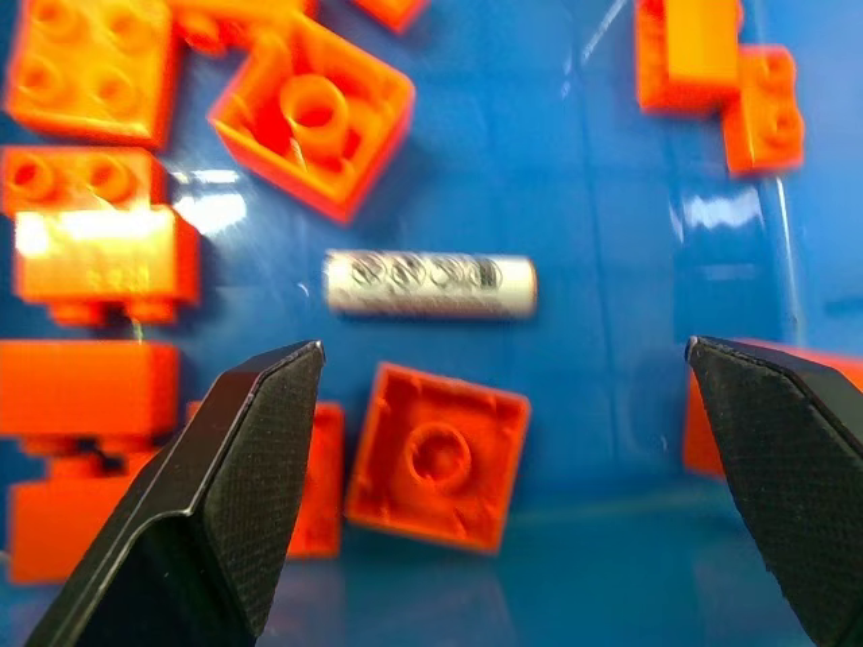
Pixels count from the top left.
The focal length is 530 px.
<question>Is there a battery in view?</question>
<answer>yep</answer>
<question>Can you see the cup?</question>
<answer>nope</answer>
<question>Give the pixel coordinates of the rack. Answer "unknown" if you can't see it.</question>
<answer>unknown</answer>
